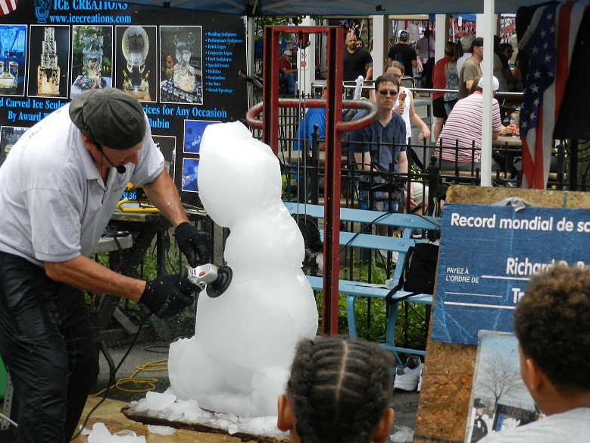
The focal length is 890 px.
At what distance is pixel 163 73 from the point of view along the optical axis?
21.9 ft

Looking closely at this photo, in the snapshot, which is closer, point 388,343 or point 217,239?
point 388,343

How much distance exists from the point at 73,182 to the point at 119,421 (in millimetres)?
2056

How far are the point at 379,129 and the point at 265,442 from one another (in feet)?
14.3

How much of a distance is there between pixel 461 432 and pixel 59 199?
1.75 meters

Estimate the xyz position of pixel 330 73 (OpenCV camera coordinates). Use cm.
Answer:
(16, -68, 409)

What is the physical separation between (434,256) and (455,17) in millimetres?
15731

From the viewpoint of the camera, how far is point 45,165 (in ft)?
11.2

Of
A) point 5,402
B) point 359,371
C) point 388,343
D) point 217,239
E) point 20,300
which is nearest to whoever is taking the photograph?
point 359,371

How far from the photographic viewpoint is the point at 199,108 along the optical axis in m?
6.55

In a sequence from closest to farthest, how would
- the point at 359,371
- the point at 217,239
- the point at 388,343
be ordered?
1. the point at 359,371
2. the point at 388,343
3. the point at 217,239

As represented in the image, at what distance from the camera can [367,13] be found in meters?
6.79

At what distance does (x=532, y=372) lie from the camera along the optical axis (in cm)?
189

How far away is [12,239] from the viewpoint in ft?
11.7

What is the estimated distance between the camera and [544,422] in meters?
1.81

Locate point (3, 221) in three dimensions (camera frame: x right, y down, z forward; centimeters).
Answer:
(-118, 0, 359)

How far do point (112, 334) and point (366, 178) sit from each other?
2383 mm

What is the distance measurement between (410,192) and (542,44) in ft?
5.37

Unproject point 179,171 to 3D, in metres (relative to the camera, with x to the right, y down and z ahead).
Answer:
(-0.86, -0.37, 6.66)

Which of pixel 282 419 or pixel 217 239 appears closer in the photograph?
pixel 282 419

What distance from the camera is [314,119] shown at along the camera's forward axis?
6.53m

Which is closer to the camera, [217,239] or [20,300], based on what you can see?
[20,300]

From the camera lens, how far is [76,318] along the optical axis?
385 cm
